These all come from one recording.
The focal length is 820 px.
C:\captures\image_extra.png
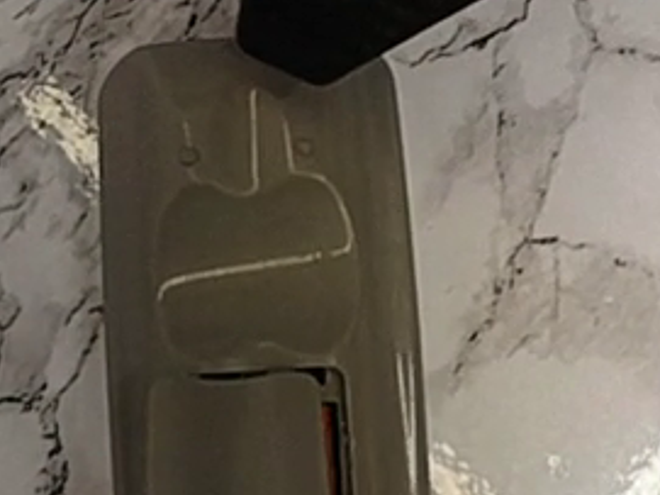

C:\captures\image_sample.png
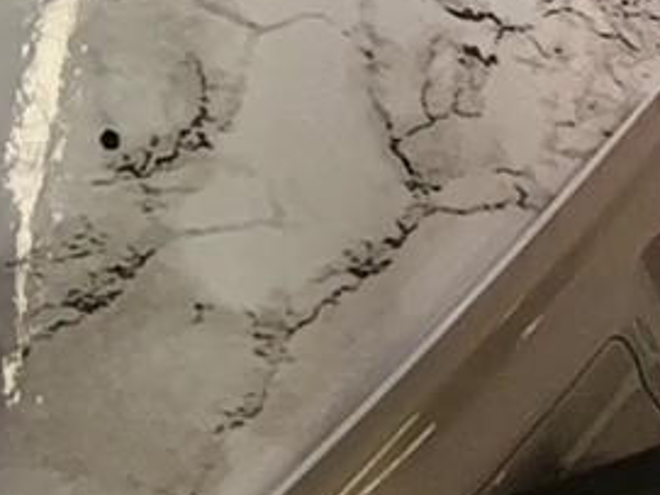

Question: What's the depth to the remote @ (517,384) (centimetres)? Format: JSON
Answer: {"value_cm": 10.9}

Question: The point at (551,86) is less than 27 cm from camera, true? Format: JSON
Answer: {"value": true}

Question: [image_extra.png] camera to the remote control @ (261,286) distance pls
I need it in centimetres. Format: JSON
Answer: {"value_cm": 11.7}

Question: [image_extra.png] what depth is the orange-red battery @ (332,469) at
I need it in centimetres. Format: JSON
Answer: {"value_cm": 11.2}

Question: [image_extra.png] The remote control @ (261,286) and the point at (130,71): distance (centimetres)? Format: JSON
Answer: {"value_cm": 4.2}

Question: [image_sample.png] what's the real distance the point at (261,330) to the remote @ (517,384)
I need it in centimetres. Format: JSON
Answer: {"value_cm": 3.6}

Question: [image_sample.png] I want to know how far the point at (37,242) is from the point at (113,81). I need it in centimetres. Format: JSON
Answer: {"value_cm": 2.3}

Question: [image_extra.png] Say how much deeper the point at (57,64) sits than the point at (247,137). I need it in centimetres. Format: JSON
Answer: {"value_cm": 2.5}

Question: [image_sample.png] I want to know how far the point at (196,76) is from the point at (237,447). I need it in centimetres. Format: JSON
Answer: {"value_cm": 5.2}

